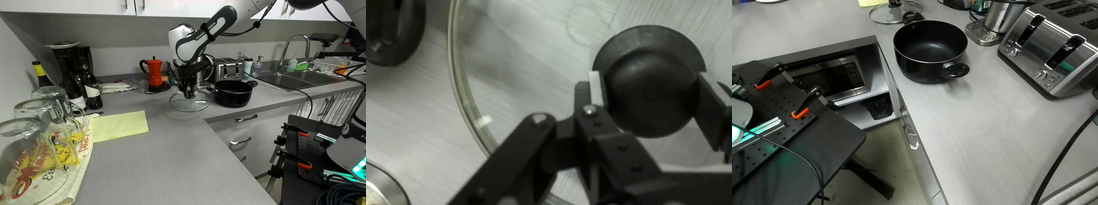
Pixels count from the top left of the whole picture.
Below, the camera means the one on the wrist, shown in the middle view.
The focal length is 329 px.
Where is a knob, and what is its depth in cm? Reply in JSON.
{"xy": [651, 77], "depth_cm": 15.5}
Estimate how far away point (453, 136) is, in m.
0.347
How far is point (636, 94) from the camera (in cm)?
15.7
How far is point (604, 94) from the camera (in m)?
0.142
